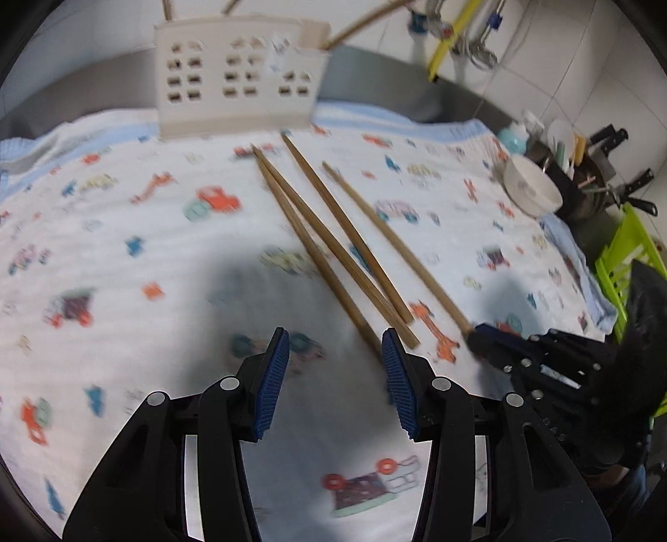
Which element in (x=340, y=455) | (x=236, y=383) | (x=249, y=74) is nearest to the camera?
(x=236, y=383)

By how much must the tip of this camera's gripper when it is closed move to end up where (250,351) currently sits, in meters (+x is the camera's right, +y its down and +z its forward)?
(-0.047, 0.010, 0.001)

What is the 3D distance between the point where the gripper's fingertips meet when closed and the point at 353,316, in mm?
32

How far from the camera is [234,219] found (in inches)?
7.07

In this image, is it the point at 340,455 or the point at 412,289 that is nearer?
the point at 340,455

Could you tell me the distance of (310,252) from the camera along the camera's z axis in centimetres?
17.9

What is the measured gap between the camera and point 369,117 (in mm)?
372

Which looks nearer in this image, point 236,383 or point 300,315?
point 236,383

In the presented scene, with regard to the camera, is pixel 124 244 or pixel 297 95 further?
pixel 297 95

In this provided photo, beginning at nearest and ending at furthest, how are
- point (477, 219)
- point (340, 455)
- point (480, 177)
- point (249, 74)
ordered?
point (340, 455) → point (249, 74) → point (477, 219) → point (480, 177)

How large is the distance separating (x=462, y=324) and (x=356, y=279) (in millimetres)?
92

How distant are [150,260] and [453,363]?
0.725 feet

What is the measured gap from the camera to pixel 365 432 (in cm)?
12.0

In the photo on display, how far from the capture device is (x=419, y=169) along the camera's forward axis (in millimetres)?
304

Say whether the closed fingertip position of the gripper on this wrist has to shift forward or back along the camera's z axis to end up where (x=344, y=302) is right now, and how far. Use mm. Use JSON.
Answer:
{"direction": "forward", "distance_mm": 33}

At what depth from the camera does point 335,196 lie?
224 millimetres

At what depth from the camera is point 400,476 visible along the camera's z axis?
108 millimetres

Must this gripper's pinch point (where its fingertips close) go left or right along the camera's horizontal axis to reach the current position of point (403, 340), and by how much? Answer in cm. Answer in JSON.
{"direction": "right", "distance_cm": 4.4}

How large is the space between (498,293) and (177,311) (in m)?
0.265

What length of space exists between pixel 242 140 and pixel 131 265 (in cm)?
18.1

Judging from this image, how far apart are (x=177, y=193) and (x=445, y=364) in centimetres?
24.6

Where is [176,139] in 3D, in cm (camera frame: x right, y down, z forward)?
(-17.9, -14.6, 22.3)

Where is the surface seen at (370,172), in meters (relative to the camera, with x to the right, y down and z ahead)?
(0.038, -0.106, 0.265)

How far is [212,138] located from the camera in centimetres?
23.6

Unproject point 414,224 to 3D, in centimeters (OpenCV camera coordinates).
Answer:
(7.4, -4.2, 23.2)

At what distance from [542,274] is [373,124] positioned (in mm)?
333

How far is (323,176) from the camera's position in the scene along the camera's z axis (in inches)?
9.34
